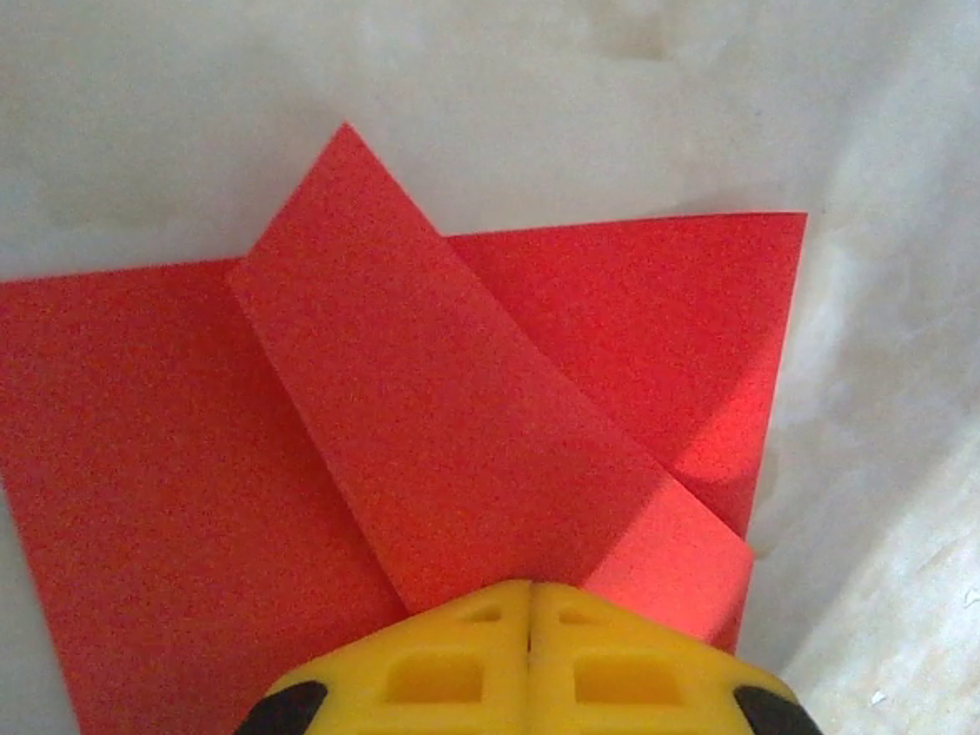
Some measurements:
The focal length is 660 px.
How should I move — left/right, up/down — so the gripper aims at the layered red paper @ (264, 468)? Use centimeters. A rough figure will do. Return JSON. Positive means right and down.
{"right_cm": -3, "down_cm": -3}
Depth estimate for the layered red paper, please. Use centimeters. A rough figure will do. Return JSON.
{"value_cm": 7}
